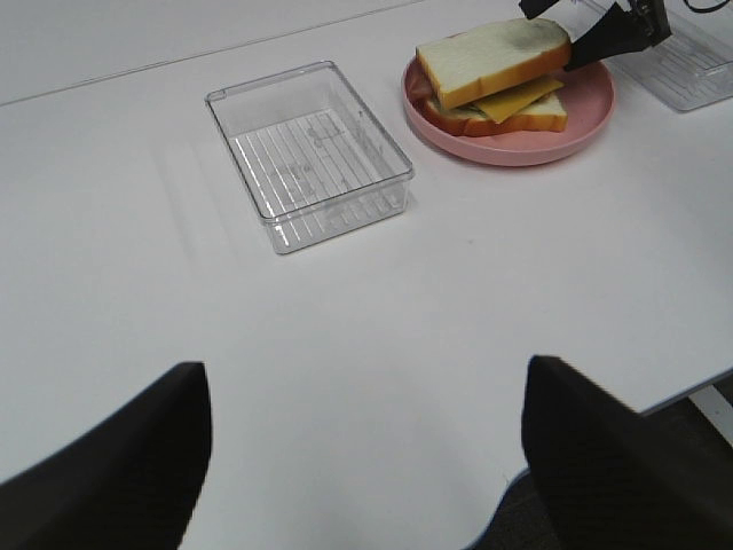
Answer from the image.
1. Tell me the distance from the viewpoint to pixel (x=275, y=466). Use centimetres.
35.8 centimetres
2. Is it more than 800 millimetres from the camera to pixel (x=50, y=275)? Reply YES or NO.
NO
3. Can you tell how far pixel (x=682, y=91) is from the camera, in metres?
0.581 metres
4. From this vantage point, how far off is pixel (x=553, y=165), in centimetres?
53.2 centimetres
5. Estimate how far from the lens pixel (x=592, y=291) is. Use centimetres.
43.7 centimetres
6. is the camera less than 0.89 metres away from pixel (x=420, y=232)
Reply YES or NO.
YES
